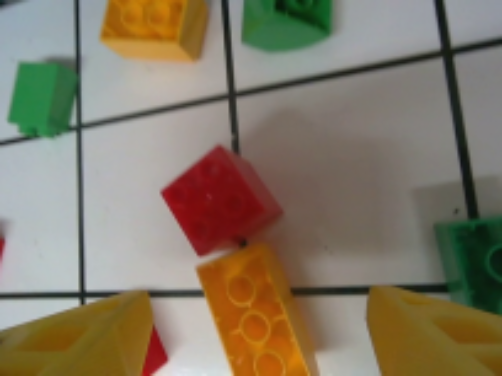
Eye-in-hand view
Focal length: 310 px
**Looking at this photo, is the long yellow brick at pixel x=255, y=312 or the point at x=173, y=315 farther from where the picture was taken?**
the point at x=173, y=315

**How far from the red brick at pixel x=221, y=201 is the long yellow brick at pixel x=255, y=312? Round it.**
2 inches

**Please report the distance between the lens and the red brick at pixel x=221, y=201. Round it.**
5 inches

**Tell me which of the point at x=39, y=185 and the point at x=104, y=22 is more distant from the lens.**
the point at x=39, y=185

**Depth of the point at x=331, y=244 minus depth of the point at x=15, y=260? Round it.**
-2 inches

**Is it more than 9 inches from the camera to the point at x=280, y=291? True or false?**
false

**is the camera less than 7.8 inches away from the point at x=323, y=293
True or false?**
true

